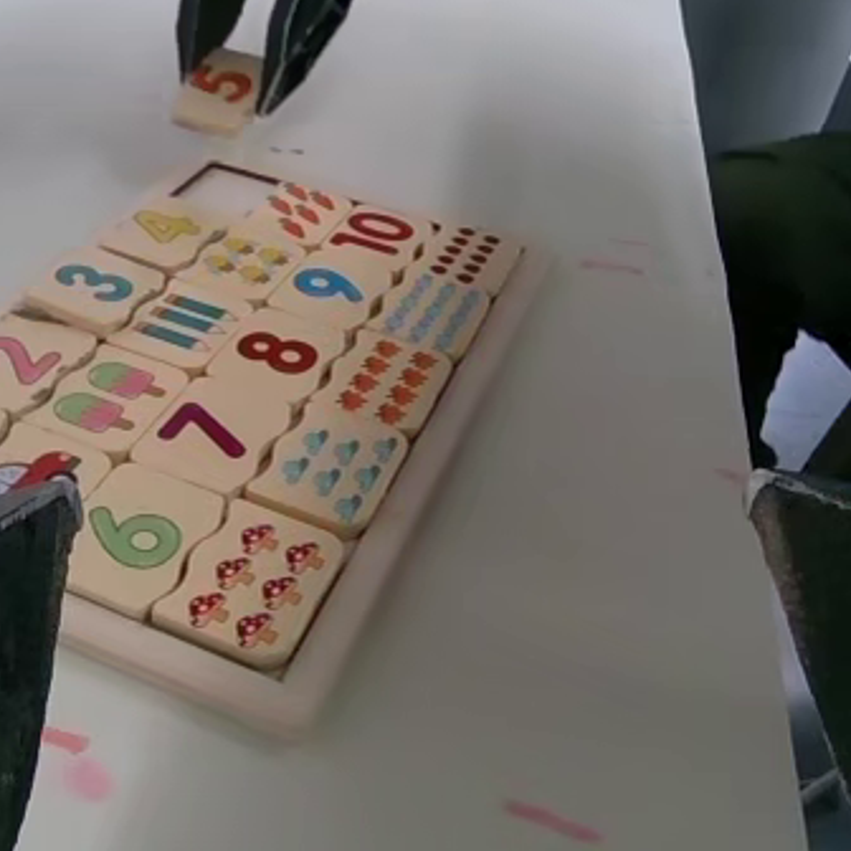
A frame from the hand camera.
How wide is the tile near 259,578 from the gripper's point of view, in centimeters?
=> ~2.8 cm
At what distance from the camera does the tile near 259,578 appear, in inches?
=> ~7.9 in
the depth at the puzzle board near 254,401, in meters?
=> ~0.244 m
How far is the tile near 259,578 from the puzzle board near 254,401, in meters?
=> ~0.056 m
